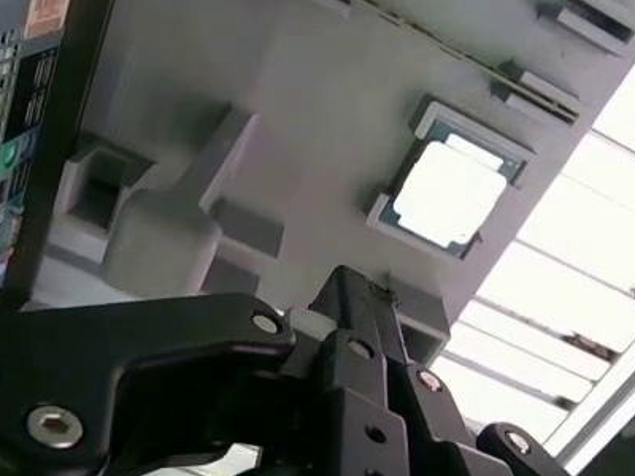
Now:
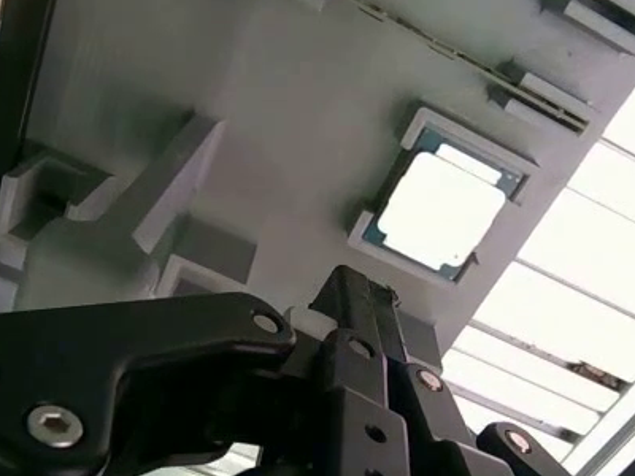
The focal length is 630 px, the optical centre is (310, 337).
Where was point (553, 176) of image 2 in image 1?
[548, 163]
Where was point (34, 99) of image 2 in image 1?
[88, 94]
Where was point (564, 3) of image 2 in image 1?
[557, 11]
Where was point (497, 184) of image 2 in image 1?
[499, 170]
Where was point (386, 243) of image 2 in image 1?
[400, 223]
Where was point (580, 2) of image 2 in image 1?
[570, 10]
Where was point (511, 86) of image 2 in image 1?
[512, 83]
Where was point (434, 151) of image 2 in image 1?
[443, 140]
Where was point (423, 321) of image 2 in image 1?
[432, 295]
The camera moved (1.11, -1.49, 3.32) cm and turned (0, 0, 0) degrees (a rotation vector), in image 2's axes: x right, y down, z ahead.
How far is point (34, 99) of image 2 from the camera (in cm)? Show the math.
In image 1: (88, 94)
Lens distortion: small
Without the rotation = (88, 94) rotated by (0, 0, 0) degrees = (88, 94)
Parallax in x = 88 - 34 = 54 px
Pixels from centre = 88 - 310 = -222 px
Depth = (focal length × move right - pixels from centre × move ahead) / parallax = (630 × 1.11 - (-222) × 3.32) / 54 = (699.3 - (-737.04)) / 54 = 1436.34 / 54 = 26.6 cm
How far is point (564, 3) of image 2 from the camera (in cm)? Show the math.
In image 1: (557, 11)
Lens distortion: small
Without the rotation = (557, 11) rotated by (0, 0, 0) degrees = (557, 11)
Parallax in y = 11 - 3 = 8 px, too small to triangulate
Depth by eye ≈ 21.5 cm
